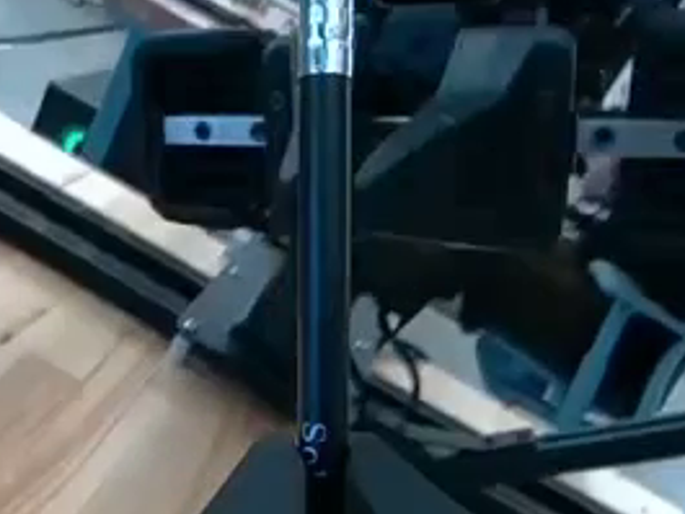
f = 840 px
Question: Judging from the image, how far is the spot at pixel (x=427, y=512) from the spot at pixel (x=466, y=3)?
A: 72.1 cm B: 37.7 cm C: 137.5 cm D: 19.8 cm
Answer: D

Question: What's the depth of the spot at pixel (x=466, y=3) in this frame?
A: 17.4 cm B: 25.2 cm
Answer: B

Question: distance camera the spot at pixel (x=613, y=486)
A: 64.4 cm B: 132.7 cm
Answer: A

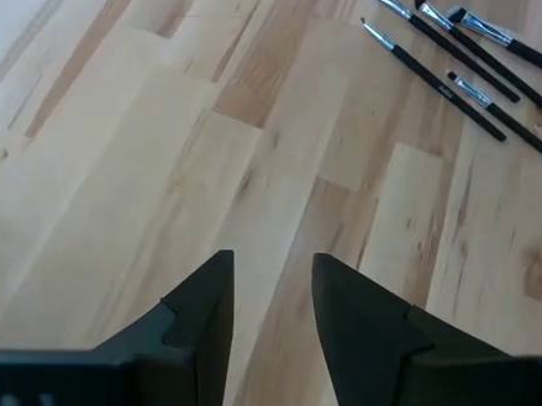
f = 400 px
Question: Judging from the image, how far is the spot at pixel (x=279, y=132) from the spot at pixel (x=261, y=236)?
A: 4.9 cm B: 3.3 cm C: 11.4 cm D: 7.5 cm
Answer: D

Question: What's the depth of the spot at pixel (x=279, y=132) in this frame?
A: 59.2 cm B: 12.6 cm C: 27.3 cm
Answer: C

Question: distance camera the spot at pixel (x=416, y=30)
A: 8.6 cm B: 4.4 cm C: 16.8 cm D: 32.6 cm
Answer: D

